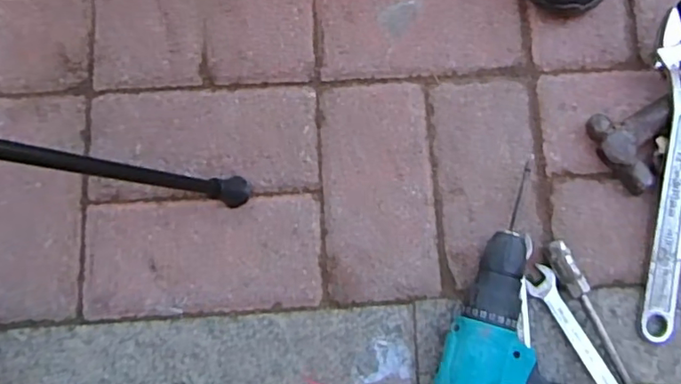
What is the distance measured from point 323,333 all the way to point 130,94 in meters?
0.271

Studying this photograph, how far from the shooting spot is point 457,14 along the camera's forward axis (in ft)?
1.745

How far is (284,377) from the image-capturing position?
47.1 centimetres

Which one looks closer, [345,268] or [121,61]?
[345,268]

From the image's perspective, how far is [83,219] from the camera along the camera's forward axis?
50.9 cm

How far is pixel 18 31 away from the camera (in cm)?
55.2

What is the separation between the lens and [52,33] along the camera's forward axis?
0.549 meters

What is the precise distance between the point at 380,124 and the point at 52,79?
29.4cm

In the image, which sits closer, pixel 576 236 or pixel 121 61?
pixel 576 236

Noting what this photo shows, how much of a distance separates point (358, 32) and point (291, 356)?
0.295 m

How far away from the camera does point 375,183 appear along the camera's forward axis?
503 mm

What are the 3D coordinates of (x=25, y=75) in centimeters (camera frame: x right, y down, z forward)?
(-27.6, -10.3, 54.2)

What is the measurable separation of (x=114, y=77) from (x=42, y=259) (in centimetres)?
16.6

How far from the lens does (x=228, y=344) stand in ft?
1.578

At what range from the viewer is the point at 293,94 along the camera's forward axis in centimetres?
52.2

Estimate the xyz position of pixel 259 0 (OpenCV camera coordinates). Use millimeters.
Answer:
(-73, -177, 542)

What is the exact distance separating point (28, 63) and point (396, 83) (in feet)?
1.080

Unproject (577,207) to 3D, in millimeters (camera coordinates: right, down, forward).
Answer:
(207, 14, 481)

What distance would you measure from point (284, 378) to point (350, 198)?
0.158 metres

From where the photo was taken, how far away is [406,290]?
480 mm
